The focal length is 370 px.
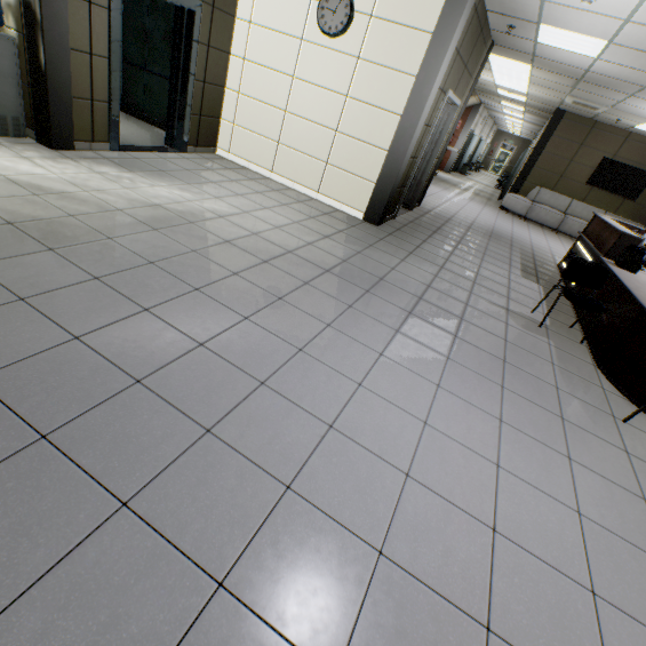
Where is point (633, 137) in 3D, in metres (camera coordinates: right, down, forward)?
(9.42, -5.62, 11.53)

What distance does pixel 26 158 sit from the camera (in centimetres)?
404

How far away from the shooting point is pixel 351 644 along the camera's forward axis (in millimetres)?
1321

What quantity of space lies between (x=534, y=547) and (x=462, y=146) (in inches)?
826

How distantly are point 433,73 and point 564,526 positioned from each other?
18.1 feet

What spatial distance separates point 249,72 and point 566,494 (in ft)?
23.6

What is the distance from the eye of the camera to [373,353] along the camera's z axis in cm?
297

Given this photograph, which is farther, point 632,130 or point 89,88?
point 632,130

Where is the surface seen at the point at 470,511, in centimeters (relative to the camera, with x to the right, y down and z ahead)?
(79, 102, 198)

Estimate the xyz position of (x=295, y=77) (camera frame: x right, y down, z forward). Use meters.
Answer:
(-0.46, -3.98, 5.97)

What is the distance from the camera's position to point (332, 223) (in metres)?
5.61

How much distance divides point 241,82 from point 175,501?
6.97 metres

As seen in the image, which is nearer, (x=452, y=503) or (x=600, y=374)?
(x=452, y=503)

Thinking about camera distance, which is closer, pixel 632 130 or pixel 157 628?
pixel 157 628

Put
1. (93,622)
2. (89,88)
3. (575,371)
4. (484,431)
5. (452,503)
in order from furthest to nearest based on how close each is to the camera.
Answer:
(89,88) > (575,371) > (484,431) > (452,503) > (93,622)

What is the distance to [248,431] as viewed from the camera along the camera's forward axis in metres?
1.95

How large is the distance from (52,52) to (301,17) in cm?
352

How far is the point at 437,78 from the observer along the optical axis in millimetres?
5165

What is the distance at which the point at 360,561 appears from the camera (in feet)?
5.16

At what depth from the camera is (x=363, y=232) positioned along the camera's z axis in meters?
5.72

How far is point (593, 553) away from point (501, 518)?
531 millimetres

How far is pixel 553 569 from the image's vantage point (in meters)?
1.85

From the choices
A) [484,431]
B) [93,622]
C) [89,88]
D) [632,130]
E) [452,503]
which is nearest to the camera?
[93,622]
